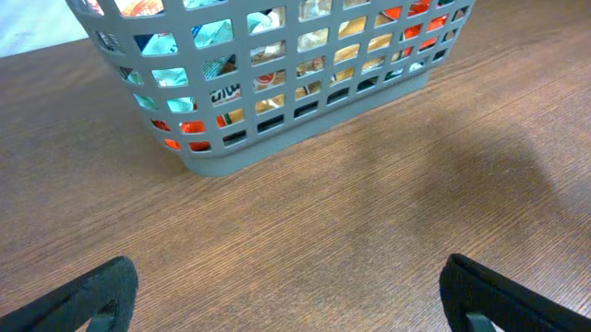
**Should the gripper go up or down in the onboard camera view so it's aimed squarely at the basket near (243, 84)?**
up

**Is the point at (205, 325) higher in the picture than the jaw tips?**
no

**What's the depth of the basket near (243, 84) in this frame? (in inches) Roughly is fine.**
8

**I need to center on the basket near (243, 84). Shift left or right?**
left

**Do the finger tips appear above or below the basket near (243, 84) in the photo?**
below

